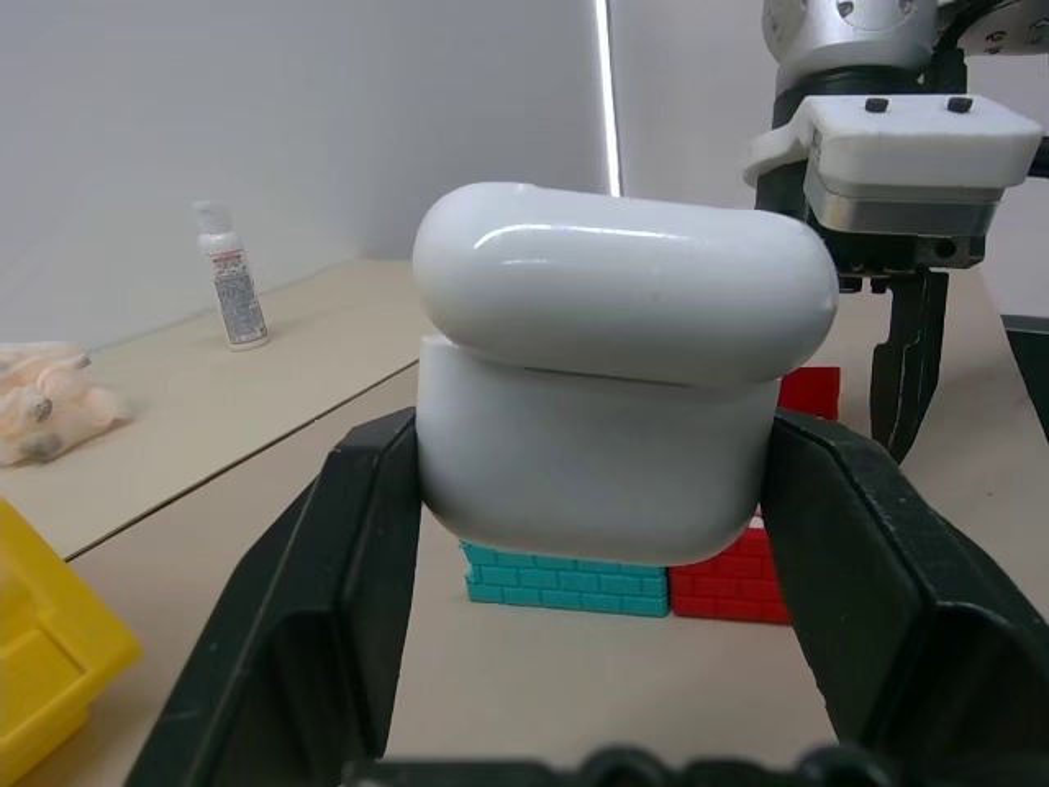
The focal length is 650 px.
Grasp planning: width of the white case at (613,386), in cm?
My estimate is 4.8 centimeters.
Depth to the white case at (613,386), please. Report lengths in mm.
Around 84 millimeters.
